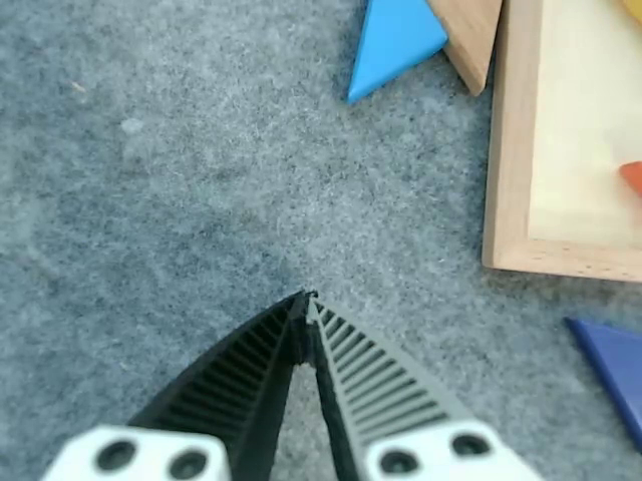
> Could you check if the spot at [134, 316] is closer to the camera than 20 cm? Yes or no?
yes
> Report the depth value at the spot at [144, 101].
13.5 cm
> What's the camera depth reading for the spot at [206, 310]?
13.4 cm
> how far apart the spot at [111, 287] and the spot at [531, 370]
12.6 cm
